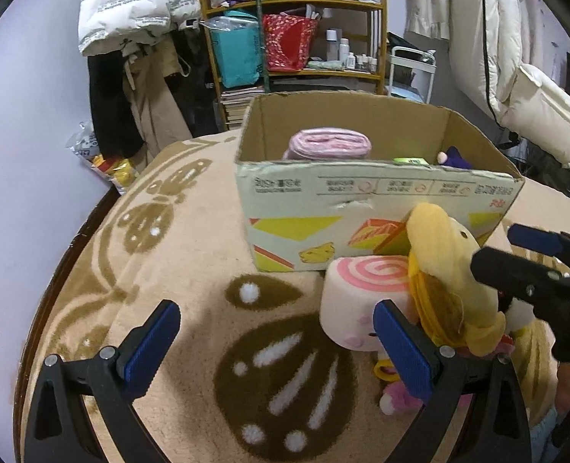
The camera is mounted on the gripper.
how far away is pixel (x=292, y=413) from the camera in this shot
13.2 centimeters
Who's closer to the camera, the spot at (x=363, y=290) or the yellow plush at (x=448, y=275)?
The yellow plush
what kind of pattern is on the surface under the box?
it has big brown flower shapes with pale petals and centres.
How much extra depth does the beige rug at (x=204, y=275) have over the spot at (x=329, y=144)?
9.3 centimeters
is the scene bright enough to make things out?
yes, it's well lit and things are easy to see.
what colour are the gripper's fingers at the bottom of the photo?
they're black.
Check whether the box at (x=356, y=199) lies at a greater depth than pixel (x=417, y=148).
No
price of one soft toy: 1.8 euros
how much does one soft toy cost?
one soft toy costs 1.8 euros.
